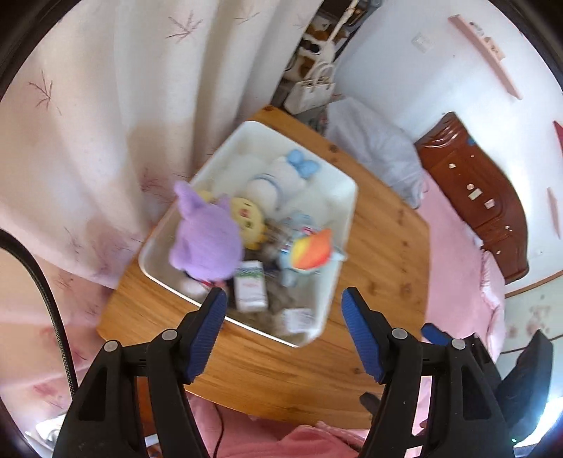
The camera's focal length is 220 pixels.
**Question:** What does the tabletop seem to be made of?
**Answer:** Light brown wood

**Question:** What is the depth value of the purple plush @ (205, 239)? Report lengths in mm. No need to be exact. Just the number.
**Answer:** 213

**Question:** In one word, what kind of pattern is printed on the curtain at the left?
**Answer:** Floral

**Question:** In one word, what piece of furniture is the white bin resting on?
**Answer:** Table

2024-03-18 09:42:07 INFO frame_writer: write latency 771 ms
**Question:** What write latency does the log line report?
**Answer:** The log line reports a write latency of 771 ms.

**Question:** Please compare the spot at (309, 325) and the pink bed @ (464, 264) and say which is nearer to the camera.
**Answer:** spot at (309, 325)

